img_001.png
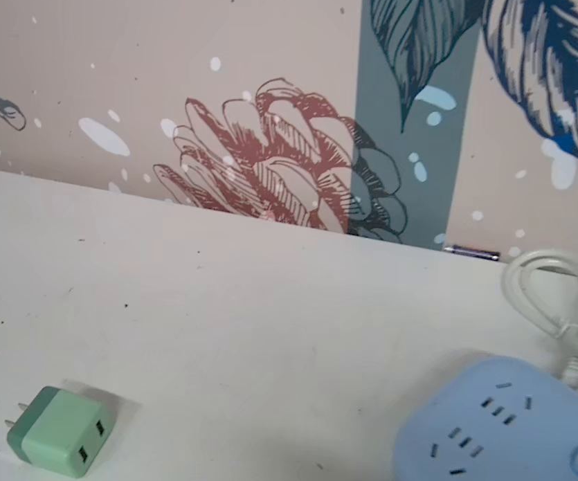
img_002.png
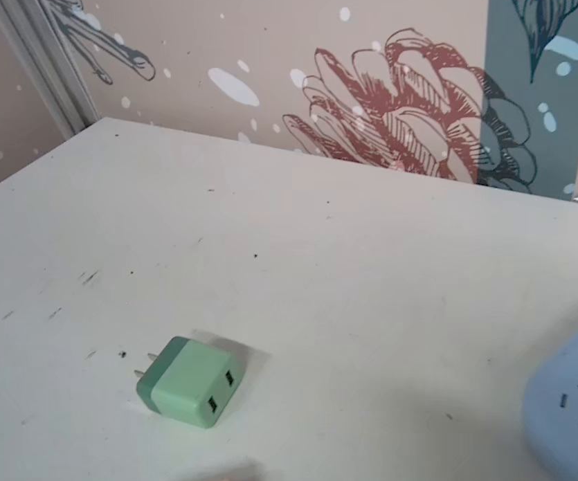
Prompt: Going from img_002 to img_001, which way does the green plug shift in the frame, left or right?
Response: Left

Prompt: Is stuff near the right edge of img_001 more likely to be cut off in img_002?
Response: Yes

